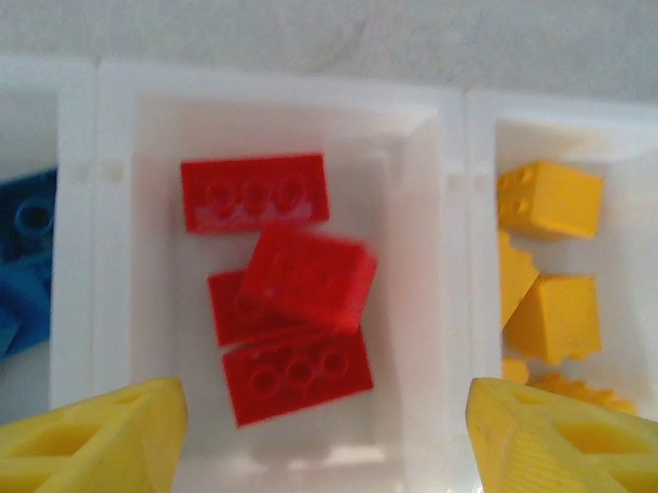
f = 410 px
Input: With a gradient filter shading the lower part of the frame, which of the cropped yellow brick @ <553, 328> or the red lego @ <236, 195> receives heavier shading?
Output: The cropped yellow brick
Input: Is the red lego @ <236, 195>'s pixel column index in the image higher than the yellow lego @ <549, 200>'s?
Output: No
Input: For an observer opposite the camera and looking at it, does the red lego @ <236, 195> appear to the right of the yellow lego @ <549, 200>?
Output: Yes
